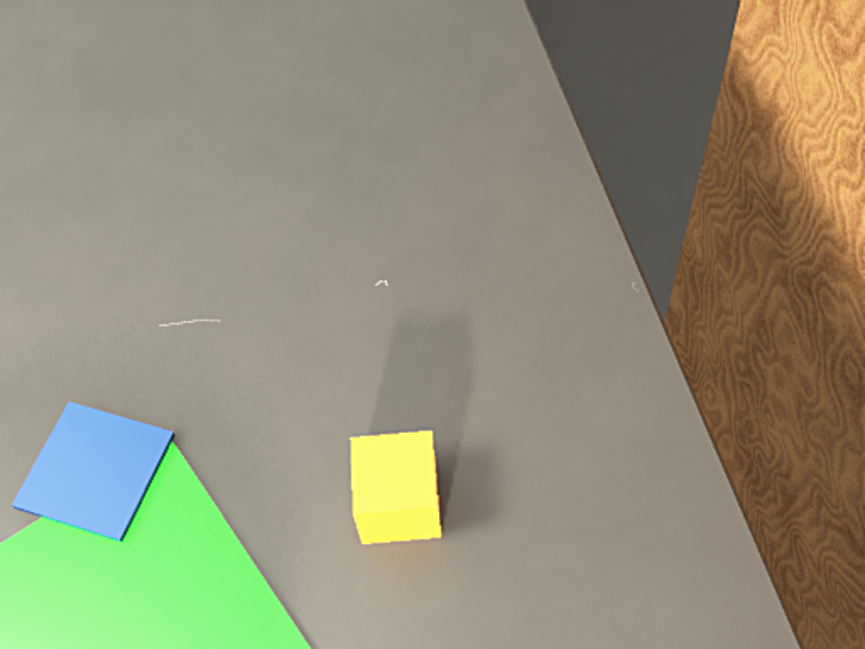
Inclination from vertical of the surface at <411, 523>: 0°
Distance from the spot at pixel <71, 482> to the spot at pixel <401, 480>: 13.0 centimeters
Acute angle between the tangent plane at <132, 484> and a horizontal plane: 0°
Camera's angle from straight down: 32°
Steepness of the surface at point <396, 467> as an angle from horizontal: 0°
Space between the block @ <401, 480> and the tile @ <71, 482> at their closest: 7.4 centimeters
